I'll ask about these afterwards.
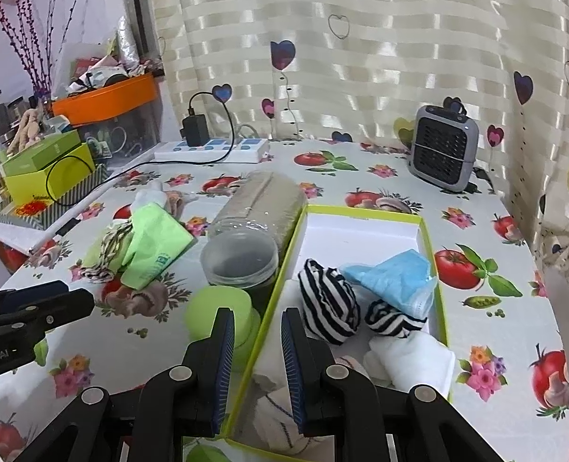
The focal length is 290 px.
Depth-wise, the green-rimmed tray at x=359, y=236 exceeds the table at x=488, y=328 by 12.4 cm.
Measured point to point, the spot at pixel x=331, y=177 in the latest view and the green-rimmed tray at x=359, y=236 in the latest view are 17.2 cm apart.
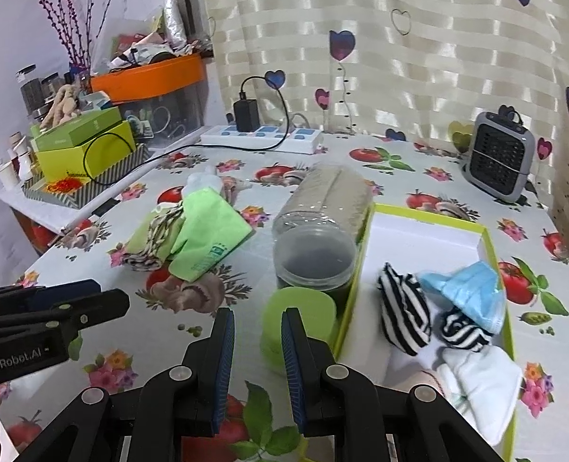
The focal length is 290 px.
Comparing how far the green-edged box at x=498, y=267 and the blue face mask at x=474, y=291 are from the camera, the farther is the green-edged box.
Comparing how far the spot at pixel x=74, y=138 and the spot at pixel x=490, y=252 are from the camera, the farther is the spot at pixel x=74, y=138.
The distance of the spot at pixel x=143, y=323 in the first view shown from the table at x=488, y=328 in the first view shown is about 35.8 cm.
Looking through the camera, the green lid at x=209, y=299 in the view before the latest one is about 21.2 cm away.
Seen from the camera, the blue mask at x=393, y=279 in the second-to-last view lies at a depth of 21.4 cm.
